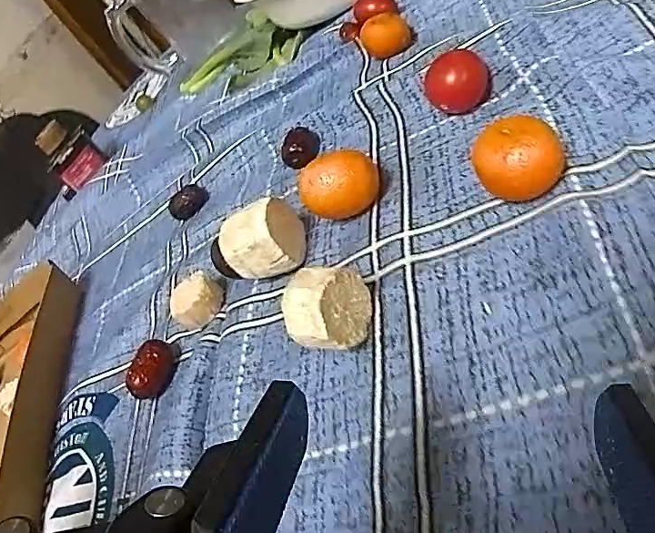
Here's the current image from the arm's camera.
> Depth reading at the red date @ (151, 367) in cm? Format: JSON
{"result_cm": 27.0}
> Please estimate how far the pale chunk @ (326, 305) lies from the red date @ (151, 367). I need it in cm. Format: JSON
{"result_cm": 12.2}
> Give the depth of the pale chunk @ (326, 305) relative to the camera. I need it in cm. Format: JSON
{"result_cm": 19.6}
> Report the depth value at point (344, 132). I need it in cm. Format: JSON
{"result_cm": 31.6}
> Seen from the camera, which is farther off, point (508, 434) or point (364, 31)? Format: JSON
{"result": "point (364, 31)"}
